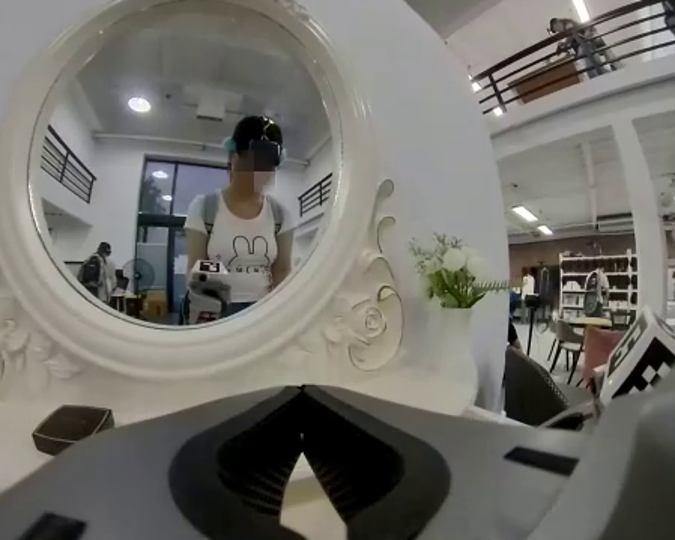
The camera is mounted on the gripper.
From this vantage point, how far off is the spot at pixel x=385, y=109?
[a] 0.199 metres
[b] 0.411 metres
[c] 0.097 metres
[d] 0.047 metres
[b]
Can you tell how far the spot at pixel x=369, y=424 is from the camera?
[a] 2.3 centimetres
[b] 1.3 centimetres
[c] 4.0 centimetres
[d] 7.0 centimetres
[d]
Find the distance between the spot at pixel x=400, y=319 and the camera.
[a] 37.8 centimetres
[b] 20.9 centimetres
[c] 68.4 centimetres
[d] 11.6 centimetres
[a]
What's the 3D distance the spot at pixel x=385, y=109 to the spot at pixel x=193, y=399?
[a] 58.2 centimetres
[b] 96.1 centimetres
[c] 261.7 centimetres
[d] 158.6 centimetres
[a]
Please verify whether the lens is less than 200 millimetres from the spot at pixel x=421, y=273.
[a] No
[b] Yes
[a]
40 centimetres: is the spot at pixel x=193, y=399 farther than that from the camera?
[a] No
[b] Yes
[a]
